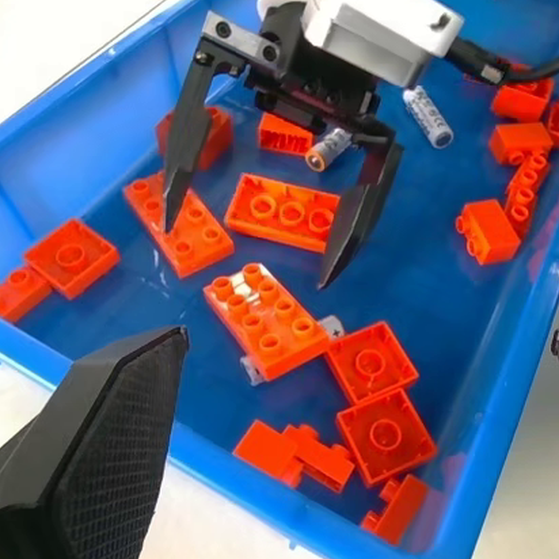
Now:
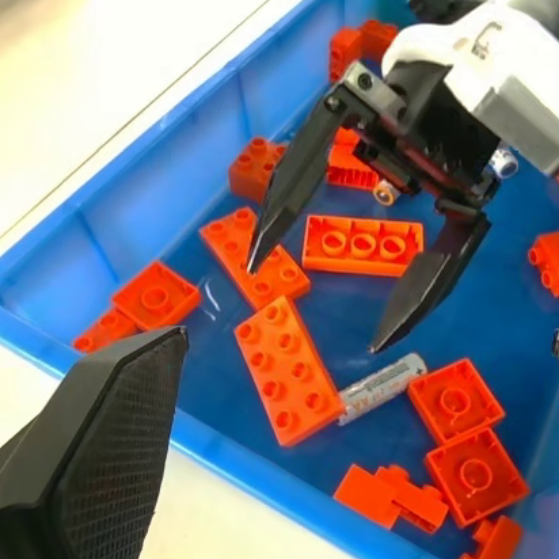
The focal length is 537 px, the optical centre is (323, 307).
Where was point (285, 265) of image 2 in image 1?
[208, 225]
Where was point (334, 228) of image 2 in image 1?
[264, 192]
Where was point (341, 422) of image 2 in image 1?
[253, 381]
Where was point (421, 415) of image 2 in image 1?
[336, 377]
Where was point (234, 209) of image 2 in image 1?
[159, 169]
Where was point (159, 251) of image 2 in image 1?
[80, 209]
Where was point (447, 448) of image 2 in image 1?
[357, 408]
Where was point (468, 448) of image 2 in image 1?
[380, 409]
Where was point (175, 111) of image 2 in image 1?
[94, 63]
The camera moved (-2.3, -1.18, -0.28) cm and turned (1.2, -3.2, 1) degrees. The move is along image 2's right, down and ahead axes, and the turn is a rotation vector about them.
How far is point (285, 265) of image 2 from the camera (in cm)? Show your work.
In image 1: (208, 225)
Lens distortion: small
With the camera's turn undone = (208, 225) rotated by (-1.2, 3.2, -1) degrees = (238, 239)
Parallax in x = 238 - 285 = -47 px
Pixels from centre = 238 - 323 = -85 px
Depth = (focal length * move right - pixels from centre * move ahead) / parallax = (537 * (-2.3) - (-85) * (-0.28)) / (-47) = (-1235.1 - 23.8) / (-47) = -1258.9 / (-47) = 26.8 cm
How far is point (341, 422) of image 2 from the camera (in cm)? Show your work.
In image 1: (253, 381)
Lens distortion: small
With the camera's turn undone = (253, 381) rotated by (-1.2, 3.2, -1) degrees = (285, 393)
Parallax in x = 285 - 341 = -56 px
Pixels from centre = 285 - 323 = -38 px
Depth = (focal length * move right - pixels from centre * move ahead) / parallax = (537 * (-2.3) - (-38) * (-0.28)) / (-56) = (-1235.1 - 10.64) / (-56) = -1245.74 / (-56) = 22.2 cm
